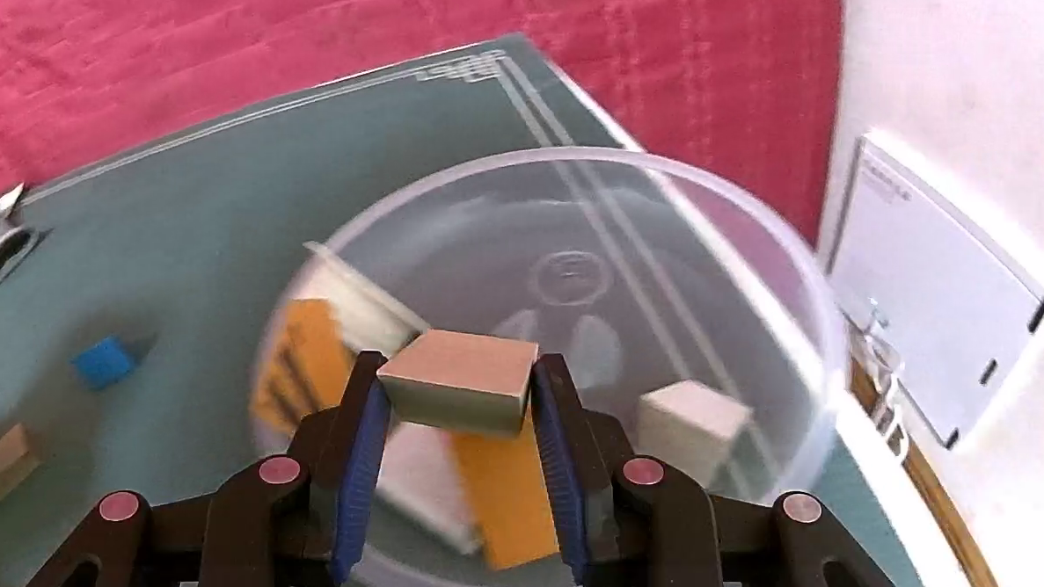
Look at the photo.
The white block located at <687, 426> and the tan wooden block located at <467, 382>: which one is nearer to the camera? tan wooden block
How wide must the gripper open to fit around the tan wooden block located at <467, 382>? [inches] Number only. 1.2
